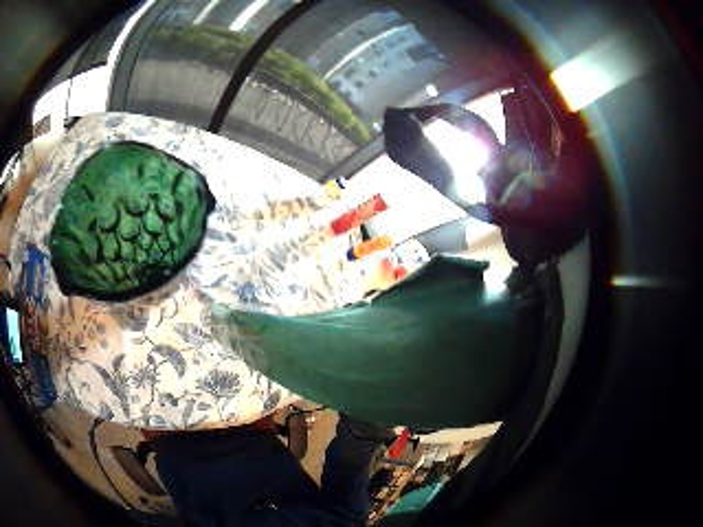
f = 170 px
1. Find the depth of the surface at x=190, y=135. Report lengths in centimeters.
35
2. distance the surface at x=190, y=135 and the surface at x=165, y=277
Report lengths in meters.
0.44
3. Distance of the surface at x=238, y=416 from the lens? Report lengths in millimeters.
269
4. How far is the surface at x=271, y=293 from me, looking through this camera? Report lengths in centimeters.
41
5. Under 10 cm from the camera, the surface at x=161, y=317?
Nope
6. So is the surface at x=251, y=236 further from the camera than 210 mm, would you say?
Yep
